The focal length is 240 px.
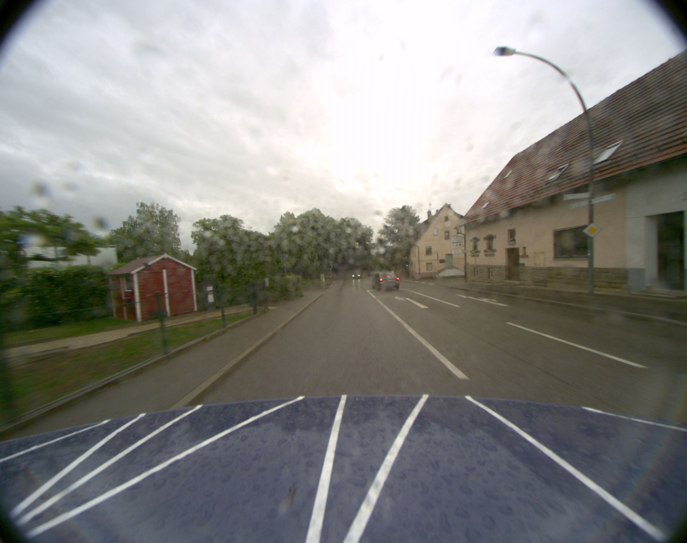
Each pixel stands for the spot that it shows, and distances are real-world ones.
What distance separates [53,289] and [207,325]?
5.80 meters

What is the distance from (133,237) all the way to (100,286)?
41416 millimetres

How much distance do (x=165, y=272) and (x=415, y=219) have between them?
58.7 meters

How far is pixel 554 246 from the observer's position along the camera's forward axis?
498 inches

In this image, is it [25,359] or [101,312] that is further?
[101,312]

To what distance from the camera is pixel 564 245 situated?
1410 cm

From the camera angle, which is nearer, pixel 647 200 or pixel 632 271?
pixel 647 200

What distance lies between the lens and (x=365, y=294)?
17306 millimetres

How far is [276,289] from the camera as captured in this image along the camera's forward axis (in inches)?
488

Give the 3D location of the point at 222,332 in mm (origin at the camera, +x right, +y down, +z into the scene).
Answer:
(-3435, 1625, 6786)

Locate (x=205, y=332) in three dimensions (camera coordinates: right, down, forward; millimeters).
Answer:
(-3912, 1641, 6751)

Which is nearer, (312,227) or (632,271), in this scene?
(632,271)

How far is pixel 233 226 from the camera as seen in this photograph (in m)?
62.6

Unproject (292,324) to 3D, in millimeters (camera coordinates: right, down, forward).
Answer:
(-1710, 1656, 7906)

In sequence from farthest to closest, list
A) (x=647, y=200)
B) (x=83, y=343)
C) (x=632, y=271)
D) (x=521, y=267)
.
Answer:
(x=521, y=267)
(x=632, y=271)
(x=647, y=200)
(x=83, y=343)

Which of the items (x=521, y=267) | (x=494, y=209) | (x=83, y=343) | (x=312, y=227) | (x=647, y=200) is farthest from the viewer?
(x=312, y=227)

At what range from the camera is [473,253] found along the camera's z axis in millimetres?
20634

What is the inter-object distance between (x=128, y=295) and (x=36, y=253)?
397 cm

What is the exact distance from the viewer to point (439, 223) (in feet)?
119

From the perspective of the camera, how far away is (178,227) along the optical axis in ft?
144

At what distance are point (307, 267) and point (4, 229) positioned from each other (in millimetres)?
34618

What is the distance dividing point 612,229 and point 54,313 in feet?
69.6

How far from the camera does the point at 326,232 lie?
54917 millimetres
